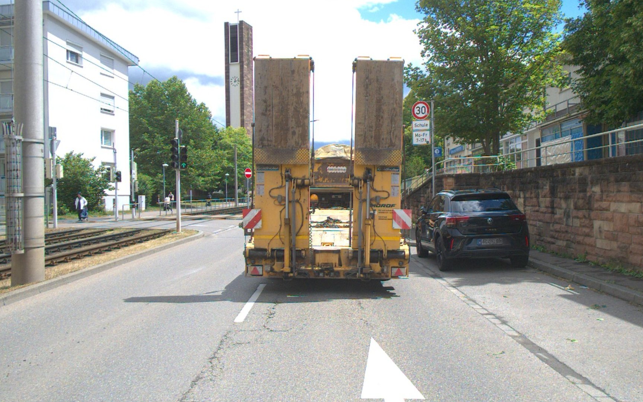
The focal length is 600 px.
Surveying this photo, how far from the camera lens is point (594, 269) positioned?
33.7ft

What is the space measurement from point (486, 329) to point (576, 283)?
12.0 feet

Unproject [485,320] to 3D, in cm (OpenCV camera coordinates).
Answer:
(202, 139, 736)

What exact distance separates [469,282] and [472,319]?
326 cm

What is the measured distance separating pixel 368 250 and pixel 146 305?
3217 millimetres

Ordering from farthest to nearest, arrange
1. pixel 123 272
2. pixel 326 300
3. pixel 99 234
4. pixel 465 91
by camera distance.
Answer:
pixel 99 234, pixel 465 91, pixel 123 272, pixel 326 300

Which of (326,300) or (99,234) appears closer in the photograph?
(326,300)

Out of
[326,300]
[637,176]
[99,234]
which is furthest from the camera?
[99,234]

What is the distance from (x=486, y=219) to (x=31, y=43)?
28.3 feet

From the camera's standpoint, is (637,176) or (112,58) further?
(112,58)

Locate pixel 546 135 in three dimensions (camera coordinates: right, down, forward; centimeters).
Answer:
(1178, -324, 3113)

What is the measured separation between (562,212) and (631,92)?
4557 millimetres

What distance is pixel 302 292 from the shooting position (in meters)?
9.47

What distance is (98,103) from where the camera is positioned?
47808 millimetres

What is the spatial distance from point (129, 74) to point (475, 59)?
3907cm

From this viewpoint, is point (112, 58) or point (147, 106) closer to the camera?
point (112, 58)

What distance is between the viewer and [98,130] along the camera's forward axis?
4775 centimetres

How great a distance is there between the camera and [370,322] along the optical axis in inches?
288

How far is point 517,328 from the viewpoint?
7.01 m

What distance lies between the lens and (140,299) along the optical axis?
882 cm

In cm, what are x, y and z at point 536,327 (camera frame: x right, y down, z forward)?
(249, 139, 692)

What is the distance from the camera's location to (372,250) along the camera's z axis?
8921 millimetres

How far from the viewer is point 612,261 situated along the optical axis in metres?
10.3
